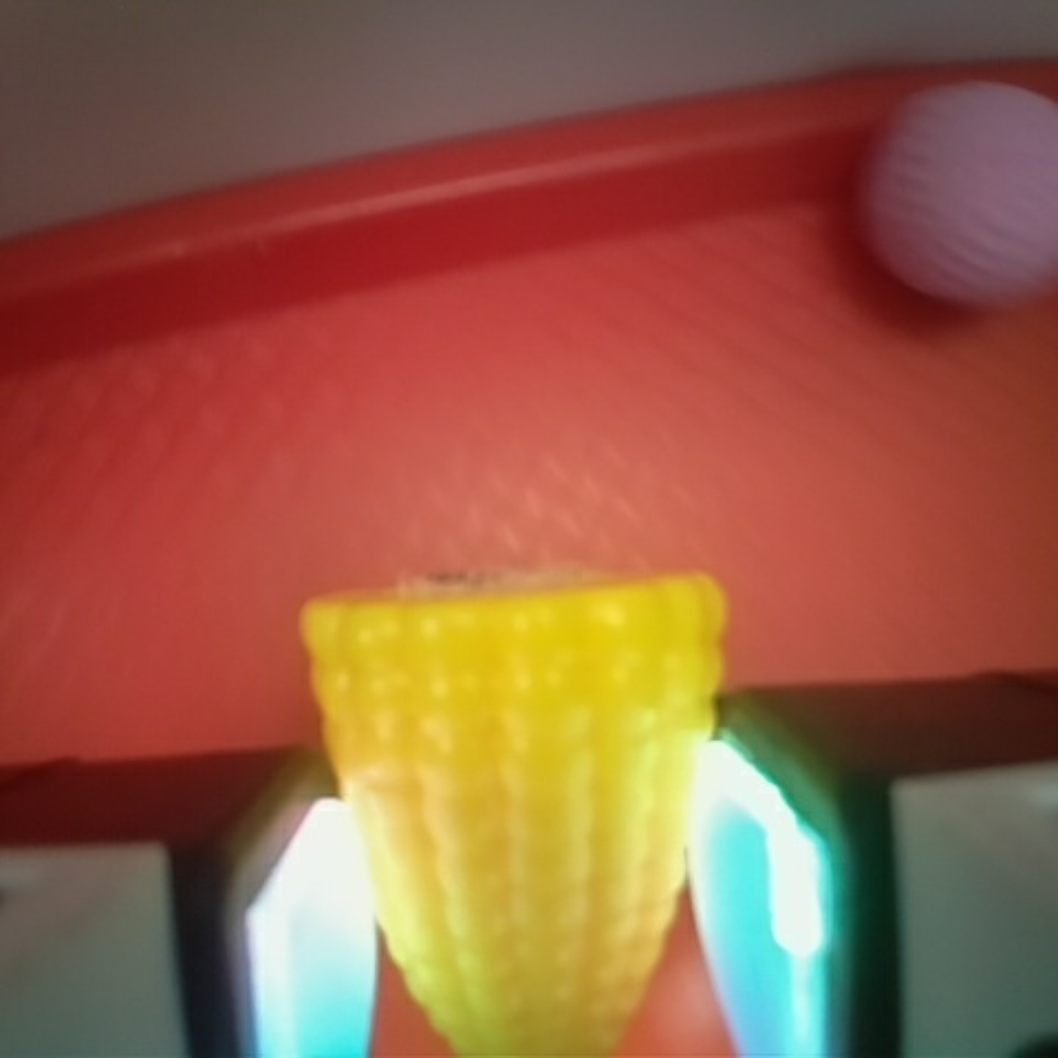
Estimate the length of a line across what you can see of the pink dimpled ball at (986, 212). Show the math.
Real size ≈ 4.1 cm
Edges: (986, 82), (986, 305)
Size in the image = 305 - 82 = 223 px
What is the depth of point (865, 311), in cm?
15.2
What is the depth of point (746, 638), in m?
0.142
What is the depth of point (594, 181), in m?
0.138
